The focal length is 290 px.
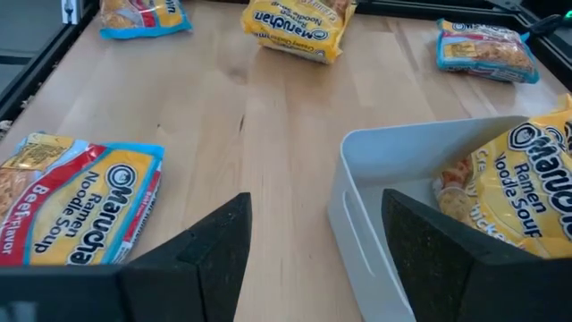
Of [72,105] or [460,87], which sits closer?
[72,105]

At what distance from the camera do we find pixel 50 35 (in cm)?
38.8

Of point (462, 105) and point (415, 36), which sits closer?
point (462, 105)

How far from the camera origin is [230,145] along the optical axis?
11.95 inches

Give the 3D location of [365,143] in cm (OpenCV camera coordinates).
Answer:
(6.4, -1.5, 23.3)

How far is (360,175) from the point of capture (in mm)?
268

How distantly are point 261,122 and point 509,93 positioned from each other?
0.36 meters

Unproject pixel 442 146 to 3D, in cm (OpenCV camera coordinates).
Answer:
(14.1, -1.4, 25.8)

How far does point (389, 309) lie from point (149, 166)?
21.7 centimetres

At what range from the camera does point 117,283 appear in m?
0.04

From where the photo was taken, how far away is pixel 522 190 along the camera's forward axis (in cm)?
19.7

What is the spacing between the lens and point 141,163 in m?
0.25

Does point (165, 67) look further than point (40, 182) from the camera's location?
Yes

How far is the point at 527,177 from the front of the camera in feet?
0.65

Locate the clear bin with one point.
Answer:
(393,152)

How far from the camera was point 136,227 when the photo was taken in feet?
0.75

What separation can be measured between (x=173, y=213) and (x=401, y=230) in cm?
21.1

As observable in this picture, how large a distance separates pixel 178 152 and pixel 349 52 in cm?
29.4

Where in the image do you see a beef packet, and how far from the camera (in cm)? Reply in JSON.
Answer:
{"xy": [81, 215], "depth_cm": 21.3}
